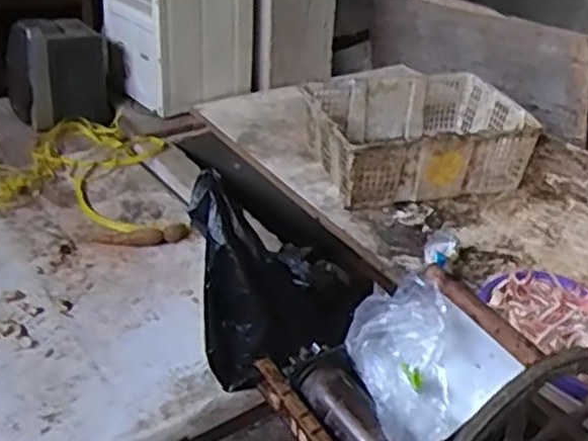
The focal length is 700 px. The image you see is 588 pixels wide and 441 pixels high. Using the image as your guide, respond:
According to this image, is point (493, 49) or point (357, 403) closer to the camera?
point (357, 403)

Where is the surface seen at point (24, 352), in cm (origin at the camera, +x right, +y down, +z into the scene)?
(-42.5, 20.8, 112.8)

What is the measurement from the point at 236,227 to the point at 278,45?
40.59 inches

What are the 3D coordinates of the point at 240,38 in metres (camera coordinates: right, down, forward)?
(-0.145, -0.492, 1.880)

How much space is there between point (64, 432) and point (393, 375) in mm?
517

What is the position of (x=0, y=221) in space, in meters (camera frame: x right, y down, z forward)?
(-0.605, 0.000, 1.456)

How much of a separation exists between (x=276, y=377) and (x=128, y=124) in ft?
3.962

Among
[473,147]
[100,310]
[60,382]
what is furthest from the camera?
[473,147]

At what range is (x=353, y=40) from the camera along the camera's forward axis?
7.565ft

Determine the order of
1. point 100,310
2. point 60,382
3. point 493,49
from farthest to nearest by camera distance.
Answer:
point 493,49, point 100,310, point 60,382

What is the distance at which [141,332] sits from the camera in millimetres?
1205

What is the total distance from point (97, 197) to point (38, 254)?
0.781 ft

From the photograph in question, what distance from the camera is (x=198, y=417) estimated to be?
1055 mm

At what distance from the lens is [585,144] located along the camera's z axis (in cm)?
179.4

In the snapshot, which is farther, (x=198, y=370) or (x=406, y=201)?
(x=406, y=201)

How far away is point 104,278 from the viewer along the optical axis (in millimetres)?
1329

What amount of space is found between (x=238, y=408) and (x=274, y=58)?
3.809 feet

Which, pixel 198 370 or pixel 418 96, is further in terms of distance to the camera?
pixel 418 96

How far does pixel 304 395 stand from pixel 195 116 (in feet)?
3.887

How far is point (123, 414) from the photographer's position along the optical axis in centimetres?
104.5

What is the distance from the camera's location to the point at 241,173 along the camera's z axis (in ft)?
6.188

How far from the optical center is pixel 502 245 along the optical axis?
55.66 inches

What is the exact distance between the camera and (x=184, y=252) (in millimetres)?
1405
